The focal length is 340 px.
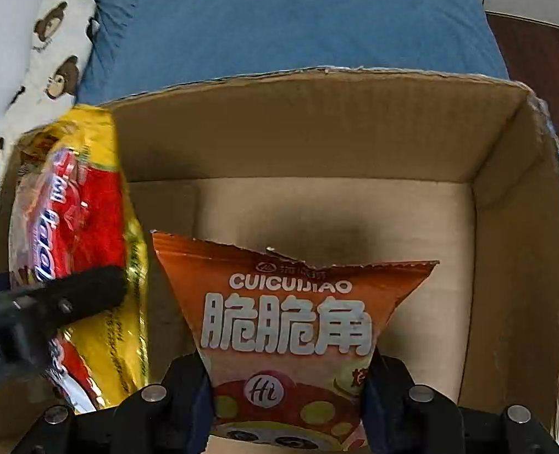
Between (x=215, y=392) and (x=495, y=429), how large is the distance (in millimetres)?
74

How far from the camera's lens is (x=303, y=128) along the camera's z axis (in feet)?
0.577

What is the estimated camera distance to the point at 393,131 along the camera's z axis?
16.4 centimetres

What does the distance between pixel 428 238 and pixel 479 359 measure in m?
0.082

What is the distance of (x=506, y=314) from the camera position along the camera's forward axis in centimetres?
13.8

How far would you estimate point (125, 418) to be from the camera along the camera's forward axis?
60 mm

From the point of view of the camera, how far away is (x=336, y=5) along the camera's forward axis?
2.437 ft

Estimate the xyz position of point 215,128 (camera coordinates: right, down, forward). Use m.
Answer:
(-0.036, -0.056, 0.185)

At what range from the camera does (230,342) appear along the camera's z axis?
3.32 inches

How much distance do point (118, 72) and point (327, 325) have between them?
107.9 cm

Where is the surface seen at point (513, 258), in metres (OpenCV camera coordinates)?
(0.114, 0.014, 0.137)

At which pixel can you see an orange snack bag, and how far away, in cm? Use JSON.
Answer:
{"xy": [289, 325], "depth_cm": 8.3}

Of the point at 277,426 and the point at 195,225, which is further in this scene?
the point at 195,225

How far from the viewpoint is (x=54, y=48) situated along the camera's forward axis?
34.24 inches

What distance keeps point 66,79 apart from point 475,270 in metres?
1.180

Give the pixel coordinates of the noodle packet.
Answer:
[86, 242]

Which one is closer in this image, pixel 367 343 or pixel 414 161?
pixel 367 343

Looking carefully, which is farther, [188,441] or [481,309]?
[481,309]

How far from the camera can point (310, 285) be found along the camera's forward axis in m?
0.085
